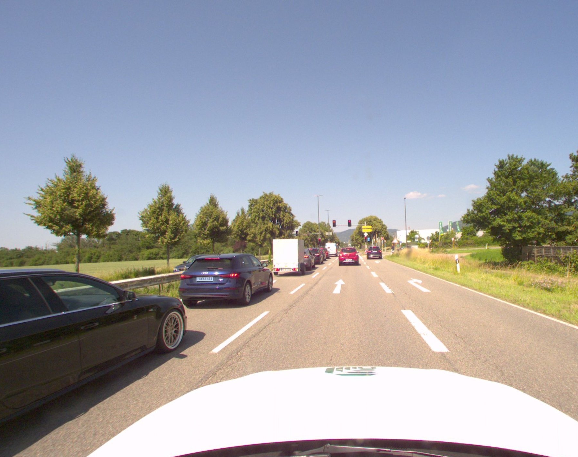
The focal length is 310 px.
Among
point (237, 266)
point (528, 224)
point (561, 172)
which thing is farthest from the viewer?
point (528, 224)

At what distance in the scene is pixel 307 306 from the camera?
8304mm

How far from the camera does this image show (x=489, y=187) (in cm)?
2562

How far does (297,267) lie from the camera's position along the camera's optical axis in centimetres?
1740

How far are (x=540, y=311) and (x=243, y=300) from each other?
289 inches

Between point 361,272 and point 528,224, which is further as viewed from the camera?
point 528,224

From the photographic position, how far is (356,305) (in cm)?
801

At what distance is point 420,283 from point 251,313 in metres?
7.74

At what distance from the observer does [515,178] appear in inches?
889

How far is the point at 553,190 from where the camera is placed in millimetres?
20601

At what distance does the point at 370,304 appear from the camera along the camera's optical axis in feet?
26.5

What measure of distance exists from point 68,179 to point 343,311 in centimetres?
2787

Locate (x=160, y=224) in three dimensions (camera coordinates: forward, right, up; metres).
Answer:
(38.72, -13.93, 0.33)

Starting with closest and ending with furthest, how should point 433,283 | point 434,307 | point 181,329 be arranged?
point 181,329
point 434,307
point 433,283

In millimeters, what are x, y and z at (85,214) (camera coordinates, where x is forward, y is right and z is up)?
(27228, -14979, 952)

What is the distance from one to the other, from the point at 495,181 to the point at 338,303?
2266 cm

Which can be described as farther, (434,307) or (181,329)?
(434,307)

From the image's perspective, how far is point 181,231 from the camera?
38784 millimetres

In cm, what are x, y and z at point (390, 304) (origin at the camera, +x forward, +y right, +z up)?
(783, 269, -197)

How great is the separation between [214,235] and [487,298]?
4614 cm

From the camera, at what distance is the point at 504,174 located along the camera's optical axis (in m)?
24.1

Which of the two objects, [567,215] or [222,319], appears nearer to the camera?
[222,319]

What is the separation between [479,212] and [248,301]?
23950 mm
